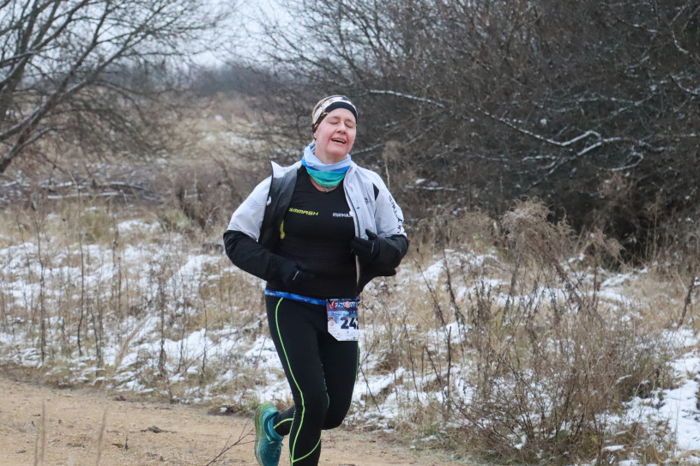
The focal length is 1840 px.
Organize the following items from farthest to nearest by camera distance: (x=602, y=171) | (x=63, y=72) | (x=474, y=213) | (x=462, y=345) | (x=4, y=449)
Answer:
1. (x=63, y=72)
2. (x=602, y=171)
3. (x=474, y=213)
4. (x=462, y=345)
5. (x=4, y=449)

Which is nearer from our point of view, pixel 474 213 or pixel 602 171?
pixel 474 213

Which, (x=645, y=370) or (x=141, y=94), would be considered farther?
(x=141, y=94)

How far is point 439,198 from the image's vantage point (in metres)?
26.5

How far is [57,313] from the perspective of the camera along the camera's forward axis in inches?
748

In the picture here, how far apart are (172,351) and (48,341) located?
5.53 ft

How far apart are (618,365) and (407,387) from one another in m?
2.15

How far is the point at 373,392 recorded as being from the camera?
14855mm

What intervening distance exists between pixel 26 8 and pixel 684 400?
27.2 m

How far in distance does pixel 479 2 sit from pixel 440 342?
11.1 metres

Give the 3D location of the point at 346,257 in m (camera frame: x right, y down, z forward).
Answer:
(-0.01, 0.11, 8.66)

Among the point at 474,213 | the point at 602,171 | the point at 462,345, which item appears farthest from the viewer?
the point at 602,171

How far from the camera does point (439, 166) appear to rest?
26.9m

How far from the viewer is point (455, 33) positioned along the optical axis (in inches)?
1044

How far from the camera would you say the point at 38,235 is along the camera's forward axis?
18.1 m

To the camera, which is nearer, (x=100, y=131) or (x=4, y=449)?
(x=4, y=449)

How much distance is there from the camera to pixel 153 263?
19.8 metres

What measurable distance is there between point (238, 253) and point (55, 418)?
5566 mm

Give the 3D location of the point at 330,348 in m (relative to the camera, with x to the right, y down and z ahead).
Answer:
(-0.09, 0.54, 8.62)

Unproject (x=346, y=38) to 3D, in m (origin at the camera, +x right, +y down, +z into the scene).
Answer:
(-0.06, -3.23, 30.63)

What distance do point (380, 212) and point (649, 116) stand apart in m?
14.3

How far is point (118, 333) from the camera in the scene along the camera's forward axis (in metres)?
17.6

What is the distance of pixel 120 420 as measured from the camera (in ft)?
45.3
